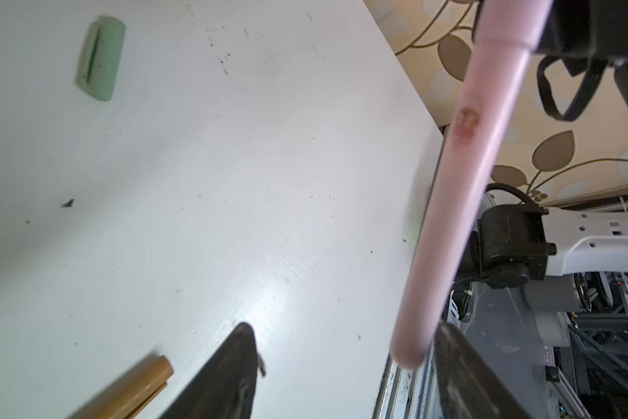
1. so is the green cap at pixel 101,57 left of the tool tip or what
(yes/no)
Yes.
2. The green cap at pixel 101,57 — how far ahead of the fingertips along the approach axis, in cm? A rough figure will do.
15
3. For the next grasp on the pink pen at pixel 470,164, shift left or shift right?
right
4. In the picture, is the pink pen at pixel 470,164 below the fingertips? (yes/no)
No.
